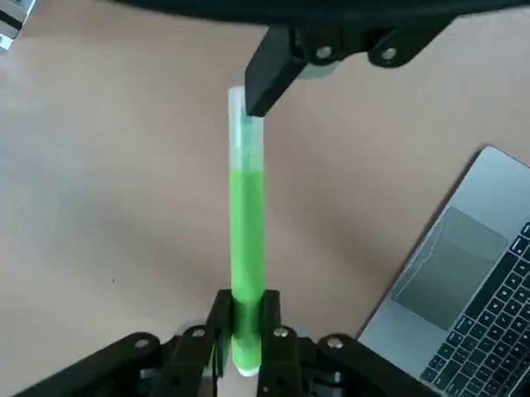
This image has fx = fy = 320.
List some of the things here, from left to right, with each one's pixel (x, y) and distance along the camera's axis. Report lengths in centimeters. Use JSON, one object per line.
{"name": "silver metal object", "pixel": [325, 52], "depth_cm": 8.2}
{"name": "silver metal object", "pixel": [388, 55], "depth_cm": 8.4}
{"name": "silver laptop", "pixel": [455, 319], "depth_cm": 39.7}
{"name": "silver metal object", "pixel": [494, 190], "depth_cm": 38.0}

